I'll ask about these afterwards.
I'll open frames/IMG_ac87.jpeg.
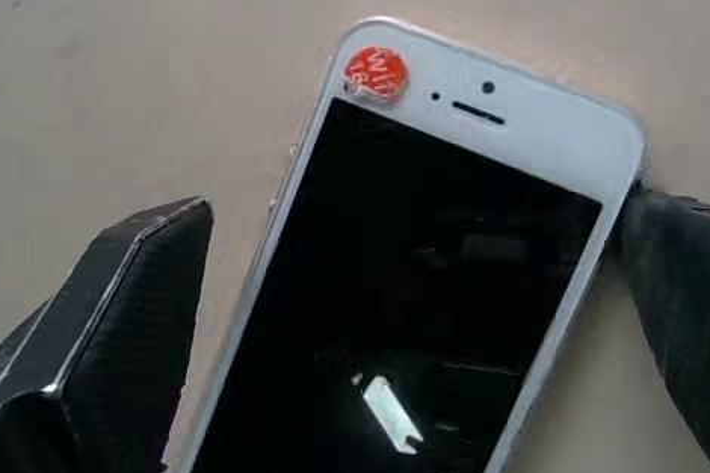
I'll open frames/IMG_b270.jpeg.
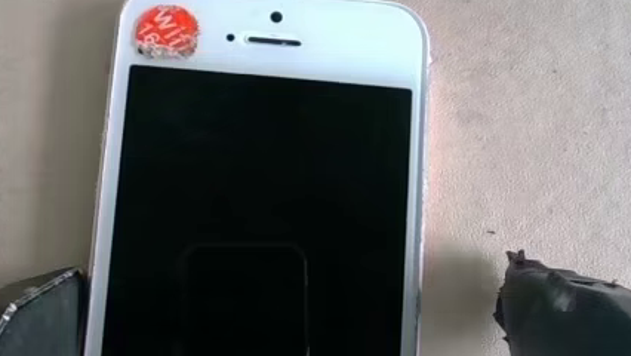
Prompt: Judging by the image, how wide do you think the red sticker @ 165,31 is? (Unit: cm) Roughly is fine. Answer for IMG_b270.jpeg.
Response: 1

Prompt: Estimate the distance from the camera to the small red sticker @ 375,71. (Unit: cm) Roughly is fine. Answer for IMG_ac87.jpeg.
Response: 11

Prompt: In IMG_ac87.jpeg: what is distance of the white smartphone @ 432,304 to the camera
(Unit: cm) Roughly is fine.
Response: 10

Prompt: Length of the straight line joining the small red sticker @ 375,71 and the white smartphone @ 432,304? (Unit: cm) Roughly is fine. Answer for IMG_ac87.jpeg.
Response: 4

